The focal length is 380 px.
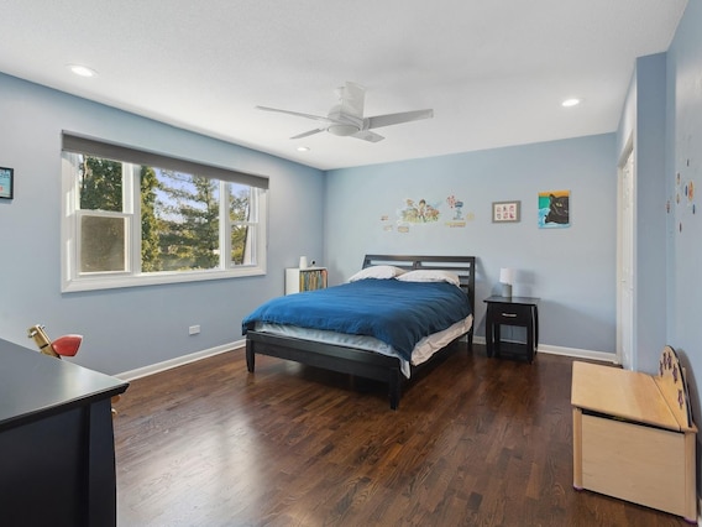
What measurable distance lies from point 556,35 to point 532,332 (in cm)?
288

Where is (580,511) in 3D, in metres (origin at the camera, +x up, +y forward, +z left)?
(-1.17, 1.79, -1.08)

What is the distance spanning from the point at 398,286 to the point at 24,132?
3749 mm

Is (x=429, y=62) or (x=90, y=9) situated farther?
(x=429, y=62)

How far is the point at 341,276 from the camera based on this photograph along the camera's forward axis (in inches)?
238

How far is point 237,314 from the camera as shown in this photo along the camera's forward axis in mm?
4705

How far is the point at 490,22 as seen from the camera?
2.11 m

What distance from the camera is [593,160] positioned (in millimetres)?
4210

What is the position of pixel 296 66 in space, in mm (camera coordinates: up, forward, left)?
(1356, 2605, 379)

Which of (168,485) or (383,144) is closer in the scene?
(168,485)

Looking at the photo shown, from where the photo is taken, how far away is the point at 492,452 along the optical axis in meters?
2.33

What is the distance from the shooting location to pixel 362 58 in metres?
2.49

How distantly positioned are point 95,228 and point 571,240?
4917mm

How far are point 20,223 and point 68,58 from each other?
1287 mm

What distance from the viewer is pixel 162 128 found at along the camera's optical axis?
12.4ft

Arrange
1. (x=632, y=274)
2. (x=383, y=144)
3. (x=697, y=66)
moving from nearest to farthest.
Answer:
(x=697, y=66) < (x=632, y=274) < (x=383, y=144)

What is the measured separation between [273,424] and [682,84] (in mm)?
3202

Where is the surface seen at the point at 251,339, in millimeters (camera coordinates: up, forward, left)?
(-748, 3714, 978)

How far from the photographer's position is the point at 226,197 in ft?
15.2

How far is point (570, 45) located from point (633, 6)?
1.27ft

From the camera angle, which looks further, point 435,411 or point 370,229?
point 370,229

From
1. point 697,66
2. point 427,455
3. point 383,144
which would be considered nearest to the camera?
point 697,66

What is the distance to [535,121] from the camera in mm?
3749
